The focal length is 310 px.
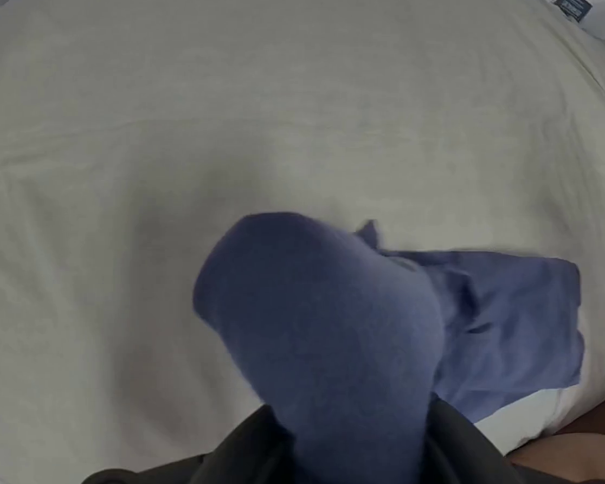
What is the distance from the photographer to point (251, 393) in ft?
0.659

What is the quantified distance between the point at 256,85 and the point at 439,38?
0.290m

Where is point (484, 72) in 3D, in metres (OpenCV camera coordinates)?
(0.253, -0.255, 0.348)

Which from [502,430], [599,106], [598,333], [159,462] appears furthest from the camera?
[599,106]

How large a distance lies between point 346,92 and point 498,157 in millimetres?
190

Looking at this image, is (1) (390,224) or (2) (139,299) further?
(1) (390,224)

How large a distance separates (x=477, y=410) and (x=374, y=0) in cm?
54.6

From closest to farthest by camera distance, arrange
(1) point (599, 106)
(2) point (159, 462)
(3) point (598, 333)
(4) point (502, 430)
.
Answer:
1. (2) point (159, 462)
2. (4) point (502, 430)
3. (3) point (598, 333)
4. (1) point (599, 106)

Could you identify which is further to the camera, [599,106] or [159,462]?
[599,106]

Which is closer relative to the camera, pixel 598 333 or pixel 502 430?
pixel 502 430

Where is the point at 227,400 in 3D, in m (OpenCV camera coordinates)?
(-0.057, 0.110, 0.198)

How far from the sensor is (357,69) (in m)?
0.306

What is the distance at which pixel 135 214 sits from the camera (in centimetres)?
23.0

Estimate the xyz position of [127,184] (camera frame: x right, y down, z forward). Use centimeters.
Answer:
(-15.1, -4.9, 23.7)

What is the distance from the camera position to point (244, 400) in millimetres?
199

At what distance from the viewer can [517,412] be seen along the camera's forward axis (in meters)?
0.212

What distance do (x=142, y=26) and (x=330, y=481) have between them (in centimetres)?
46.1

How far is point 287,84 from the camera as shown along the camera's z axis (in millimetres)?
287

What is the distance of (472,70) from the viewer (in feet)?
1.127

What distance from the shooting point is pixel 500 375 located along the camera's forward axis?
0.214 metres

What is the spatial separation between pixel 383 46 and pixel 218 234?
302 millimetres

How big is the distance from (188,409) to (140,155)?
207 mm

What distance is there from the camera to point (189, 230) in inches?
9.13
